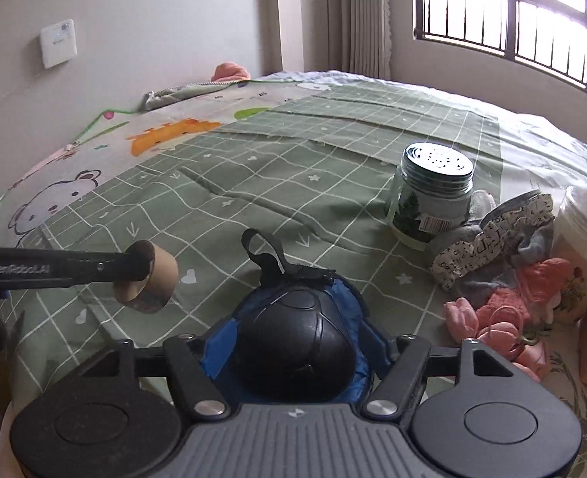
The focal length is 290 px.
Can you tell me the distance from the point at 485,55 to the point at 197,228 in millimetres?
2117

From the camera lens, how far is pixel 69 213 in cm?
32.6

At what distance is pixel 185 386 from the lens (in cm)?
6.2

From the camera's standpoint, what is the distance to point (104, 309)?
0.660 ft

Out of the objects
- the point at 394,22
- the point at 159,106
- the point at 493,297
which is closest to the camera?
the point at 493,297

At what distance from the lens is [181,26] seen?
0.969 m

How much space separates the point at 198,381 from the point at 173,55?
4.483ft

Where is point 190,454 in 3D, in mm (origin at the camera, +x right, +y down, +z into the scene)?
(-19, 39, 40)

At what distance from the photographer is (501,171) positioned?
38.4 centimetres

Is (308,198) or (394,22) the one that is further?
(394,22)

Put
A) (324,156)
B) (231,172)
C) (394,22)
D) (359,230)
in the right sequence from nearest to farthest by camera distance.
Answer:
1. (359,230)
2. (231,172)
3. (324,156)
4. (394,22)

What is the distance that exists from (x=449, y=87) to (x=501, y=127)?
1.339 meters

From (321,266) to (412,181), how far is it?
10.6 centimetres

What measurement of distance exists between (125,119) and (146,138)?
0.404 m

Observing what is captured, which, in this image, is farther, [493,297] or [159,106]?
[159,106]

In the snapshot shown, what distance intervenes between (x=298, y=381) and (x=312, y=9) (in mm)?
2215

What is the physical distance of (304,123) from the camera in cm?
55.0

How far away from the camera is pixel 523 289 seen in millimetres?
162

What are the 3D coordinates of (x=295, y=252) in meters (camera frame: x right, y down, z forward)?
(0.002, 0.012, 0.257)

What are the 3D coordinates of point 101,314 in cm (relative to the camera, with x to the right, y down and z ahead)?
(-16.0, 6.1, 19.7)

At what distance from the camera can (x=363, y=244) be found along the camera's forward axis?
26.3 centimetres

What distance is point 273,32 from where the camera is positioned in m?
1.345
